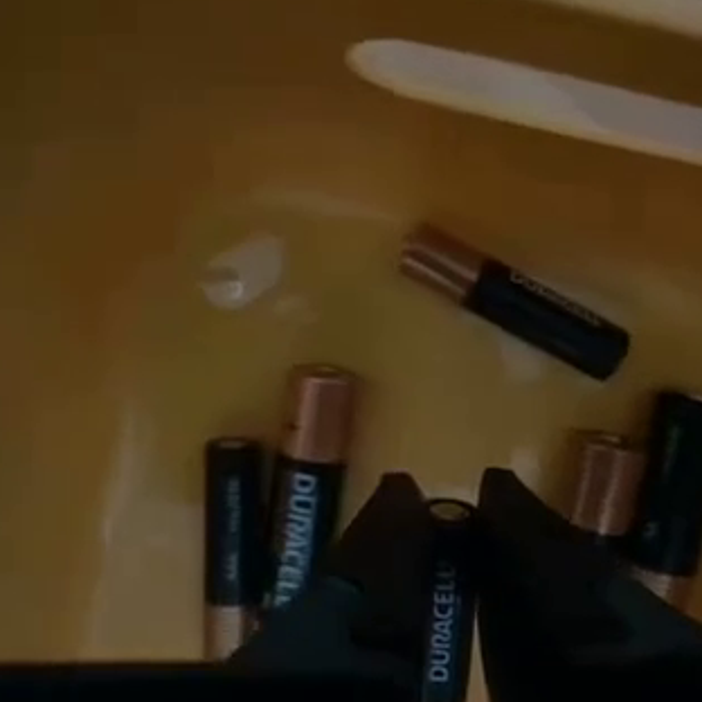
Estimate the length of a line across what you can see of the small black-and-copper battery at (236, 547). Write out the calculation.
Actual span: about 1.1 cm
Edges: (205, 547), (264, 547)
Apparent span = 264 - 205 = 59 px
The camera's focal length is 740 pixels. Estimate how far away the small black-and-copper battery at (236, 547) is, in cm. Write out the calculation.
Distance = focal length * actual span / apparent span = 740 * 1.1 / 59 = 13.8 cm
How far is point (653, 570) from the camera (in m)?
0.131
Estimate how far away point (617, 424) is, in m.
0.137
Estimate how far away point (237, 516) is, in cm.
13.3
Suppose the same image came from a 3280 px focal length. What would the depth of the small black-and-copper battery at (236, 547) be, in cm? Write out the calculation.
Distance = focal length * actual span / apparent span = 3280 * 1.1 / 59 = 61.2 cm
